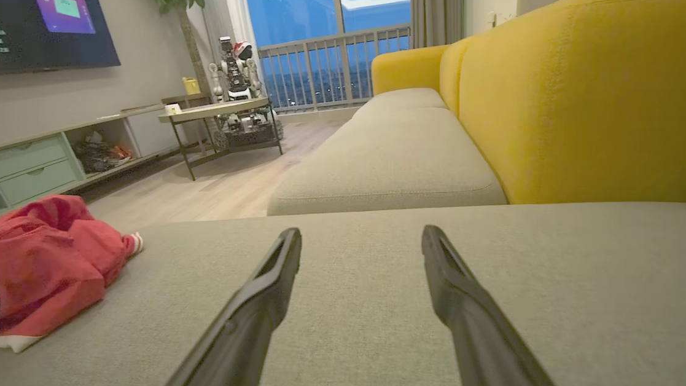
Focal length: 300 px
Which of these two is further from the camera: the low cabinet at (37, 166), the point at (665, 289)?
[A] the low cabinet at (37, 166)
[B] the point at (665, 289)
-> [A] the low cabinet at (37, 166)
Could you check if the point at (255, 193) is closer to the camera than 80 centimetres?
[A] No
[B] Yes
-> [A] No
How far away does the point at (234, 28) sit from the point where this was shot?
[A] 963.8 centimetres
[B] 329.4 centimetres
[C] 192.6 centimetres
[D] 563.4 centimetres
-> [B] 329.4 centimetres
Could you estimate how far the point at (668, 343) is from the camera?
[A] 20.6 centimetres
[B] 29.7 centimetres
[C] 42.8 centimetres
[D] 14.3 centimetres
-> [A] 20.6 centimetres
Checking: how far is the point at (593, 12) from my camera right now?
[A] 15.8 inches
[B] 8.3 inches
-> [A] 15.8 inches
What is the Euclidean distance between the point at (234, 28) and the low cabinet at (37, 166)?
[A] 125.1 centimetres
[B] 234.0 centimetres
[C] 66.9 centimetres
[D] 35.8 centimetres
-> [B] 234.0 centimetres
